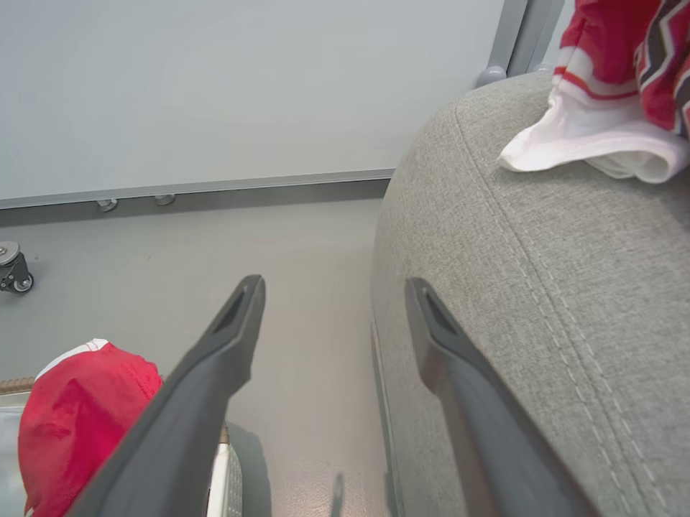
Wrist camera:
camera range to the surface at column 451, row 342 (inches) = 3.2
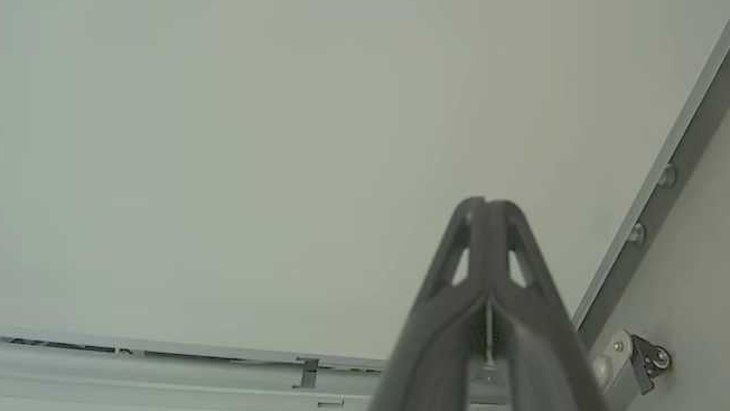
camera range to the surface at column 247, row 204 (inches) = 29.5
